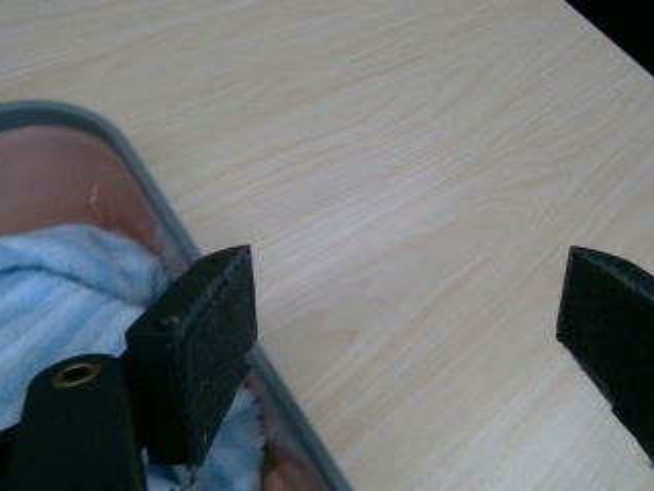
Which is at less depth: the spot at pixel [591, 311] or the spot at pixel [92, 399]?
=> the spot at pixel [92, 399]
Point to the light blue cloth, then give the depth in m.
=> [29, 297], 0.17 metres
Give me the depth of the spot at pixel [52, 246]. Measure in m. Roughly is fine.
=> about 0.19 metres
